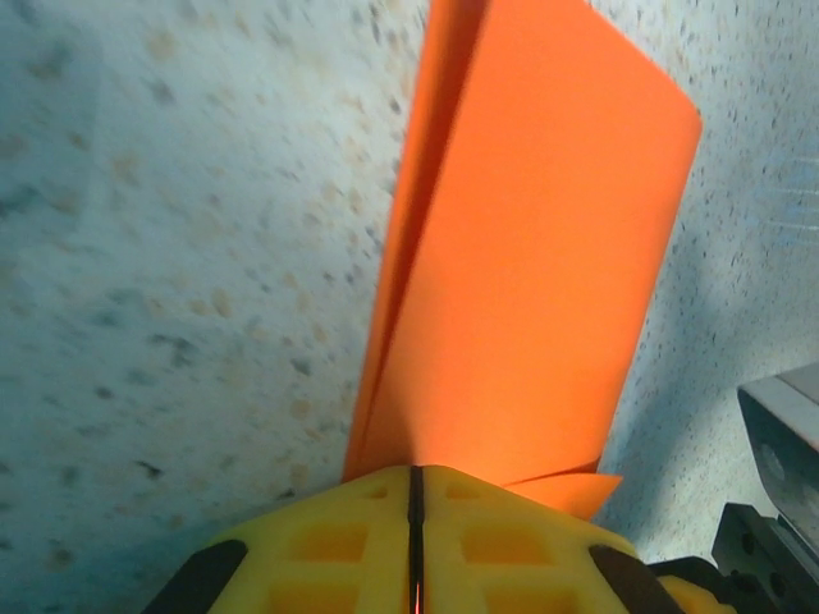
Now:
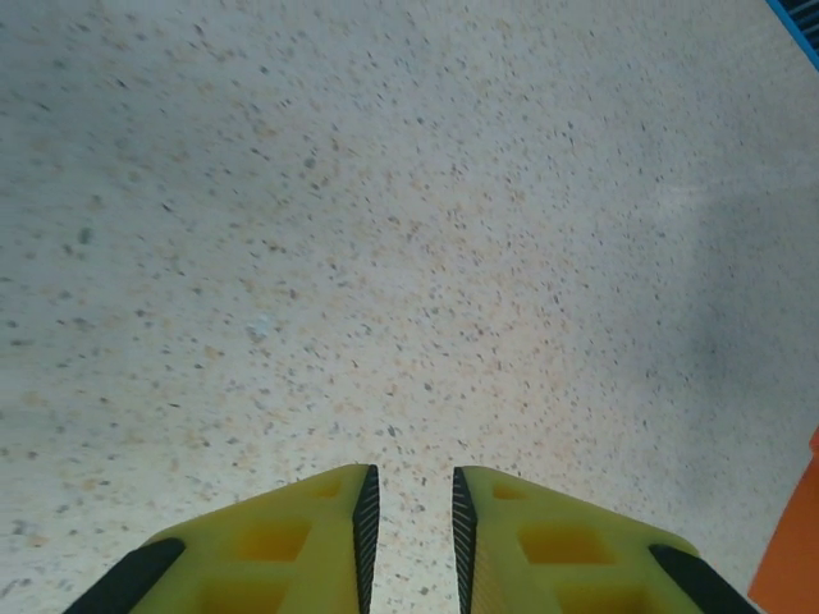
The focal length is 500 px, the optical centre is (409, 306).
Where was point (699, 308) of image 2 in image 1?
[807, 137]
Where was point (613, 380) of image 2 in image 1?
[696, 286]
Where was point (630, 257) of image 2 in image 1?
[763, 45]
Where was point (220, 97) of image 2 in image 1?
out of view
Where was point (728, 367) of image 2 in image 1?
[805, 223]
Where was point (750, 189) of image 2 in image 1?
out of view
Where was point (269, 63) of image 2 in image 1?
out of view
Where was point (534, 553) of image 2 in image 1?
on the gripper
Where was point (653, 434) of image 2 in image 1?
[718, 348]
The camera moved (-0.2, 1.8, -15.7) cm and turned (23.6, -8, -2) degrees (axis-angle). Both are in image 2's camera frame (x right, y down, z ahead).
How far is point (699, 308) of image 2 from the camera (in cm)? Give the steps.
Match in image 1: (807, 137)
Lens distortion: small
With the camera's turn undone = (807, 137) rotated by (-23.6, 8, 2) degrees = (914, 358)
Parallax in x = 914 - 699 = 215 px
Pixels from centre = 914 - 409 = 505 px
Depth = (focal length × move right - pixels from centre × move ahead) / parallax = (500 × (-0.2) - 505 × (-15.7)) / 215 = (-100 - (-7928.5)) / 215 = 7828.5 / 215 = 36.4 cm
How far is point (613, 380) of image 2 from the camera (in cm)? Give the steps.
Match in image 1: (696, 286)
Lens distortion: small
With the camera's turn undone = (696, 286) rotated by (-23.6, 8, 2) degrees = (824, 525)
Parallax in x = 824 - 613 = 211 px
Pixels from centre = 824 - 409 = 415 px
Depth = (focal length × move right - pixels from centre × move ahead) / parallax = (500 × (-0.2) - 415 × (-15.7)) / 211 = (-100 - (-6515.5)) / 211 = 6415.5 / 211 = 30.4 cm
